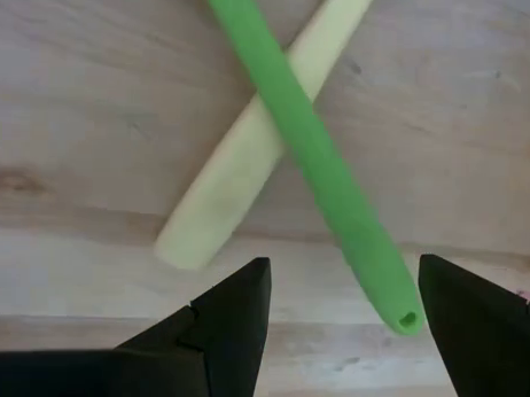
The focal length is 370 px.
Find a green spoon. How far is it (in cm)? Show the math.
Position in the image: (372, 256)
Endpoints: (300, 169), (335, 148)
Apparent span = √((335 - 300)² + (169 - 148)²) = 41 px
Actual span ≈ 1.2 cm
Depth = focal length · actual span / apparent span = 370 · 1.2 / 41 = 10.8 cm
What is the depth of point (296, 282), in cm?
15.7
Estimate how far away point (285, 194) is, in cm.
13.6
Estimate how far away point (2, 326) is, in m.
0.134
